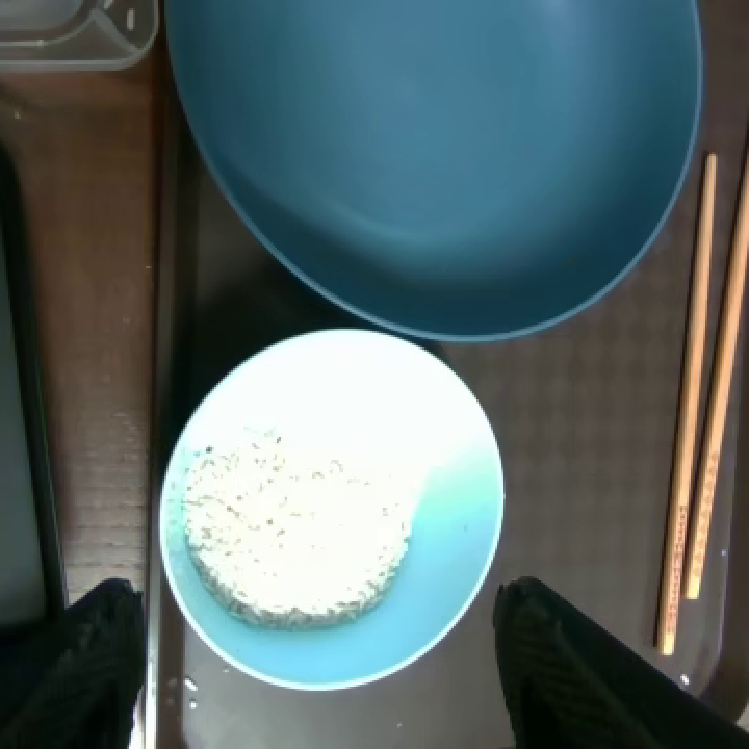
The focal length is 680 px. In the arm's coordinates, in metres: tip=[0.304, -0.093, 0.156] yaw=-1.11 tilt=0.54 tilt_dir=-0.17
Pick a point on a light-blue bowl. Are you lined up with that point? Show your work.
Light-blue bowl: pixel (348, 388)
Spot straight below the gripper: (177, 468)
Gap right in the picture ~ 0.067 m
Gap up in the picture ~ 0.024 m
Picture right, in the arm's axes = (cos(yaw), sin(yaw)) = (cos(-1.11), sin(-1.11)) = (0.445, -0.896)
Picture up, in the arm's axes = (-sin(yaw), cos(yaw)) = (0.896, 0.445)
Move = gap right * picture right + gap up * picture up = 0.067 * (0.445, -0.896) + 0.024 * (0.896, 0.445) = (0.051, -0.049) m
Goal = tip + move = (0.304, -0.093) + (0.051, -0.049) = (0.355, -0.142) m
Distance to move = sqrt(0.051**2 + (-0.049)**2) = 0.071 m
Lined up (within 0.02 m)? 0.071 >= 0.02, so no
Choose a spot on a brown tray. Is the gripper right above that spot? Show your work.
Brown tray: pixel (575, 385)
Spot straight below the gripper: (177, 468)
Gap right in the picture ~ 0.182 m
Gap up in the picture ~ 0.024 m
Picture right, in the arm's axes = (cos(yaw), sin(yaw)) = (cos(-1.11), sin(-1.11)) = (0.445, -0.896)
Picture up, in the arm's axes = (-sin(yaw), cos(yaw)) = (0.896, 0.445)
Move = gap right * picture right + gap up * picture up = 0.182 * (0.445, -0.896) + 0.024 * (0.896, 0.445) = (0.102, -0.152) m
Goal = tip + move = (0.304, -0.093) + (0.102, -0.152) = (0.406, -0.245) m
Distance to move = sqrt(0.102**2 + (-0.152)**2) = 0.183 m
Lined up (within 0.02 m)? 0.183 >= 0.02, so no
